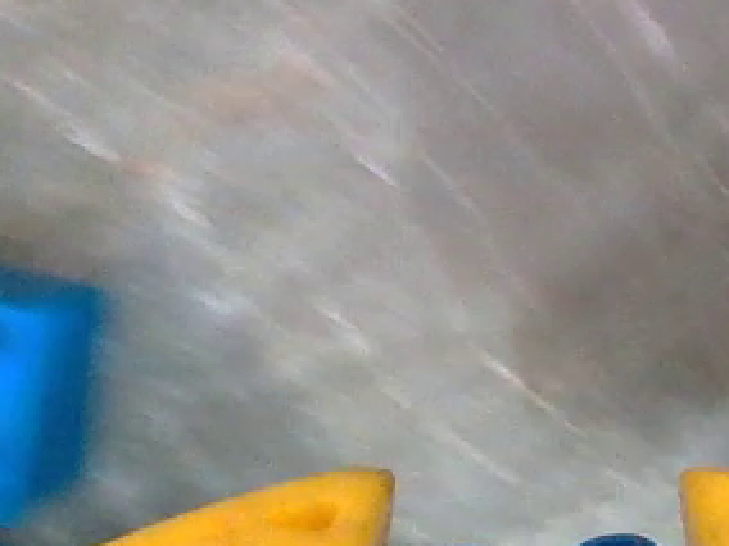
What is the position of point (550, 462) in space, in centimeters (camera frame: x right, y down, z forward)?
(2.7, 2.7, 14.6)

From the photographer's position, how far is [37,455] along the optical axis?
162 mm

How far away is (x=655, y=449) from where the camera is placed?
0.460 feet

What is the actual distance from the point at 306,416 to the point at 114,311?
0.04 m

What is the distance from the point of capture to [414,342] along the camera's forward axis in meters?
0.15

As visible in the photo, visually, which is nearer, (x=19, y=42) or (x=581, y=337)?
(x=581, y=337)

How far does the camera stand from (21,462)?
0.16 m

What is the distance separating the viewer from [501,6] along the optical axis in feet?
0.46

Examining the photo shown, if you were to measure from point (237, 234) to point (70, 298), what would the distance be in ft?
0.09

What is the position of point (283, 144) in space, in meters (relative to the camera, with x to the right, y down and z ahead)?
(-0.012, -0.020, 0.155)

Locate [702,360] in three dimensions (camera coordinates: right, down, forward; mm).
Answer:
(46, 12, 136)

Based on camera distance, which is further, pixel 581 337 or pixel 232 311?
pixel 232 311

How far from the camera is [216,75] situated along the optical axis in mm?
157

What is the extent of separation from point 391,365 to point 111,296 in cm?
4.8

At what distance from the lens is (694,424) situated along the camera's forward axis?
0.451ft

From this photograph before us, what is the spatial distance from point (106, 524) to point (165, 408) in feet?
0.07

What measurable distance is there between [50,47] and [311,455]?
7.7cm

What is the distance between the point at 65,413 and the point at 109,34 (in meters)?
0.06

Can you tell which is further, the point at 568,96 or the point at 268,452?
the point at 268,452

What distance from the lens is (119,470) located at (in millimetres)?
174

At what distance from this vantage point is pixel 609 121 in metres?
0.14
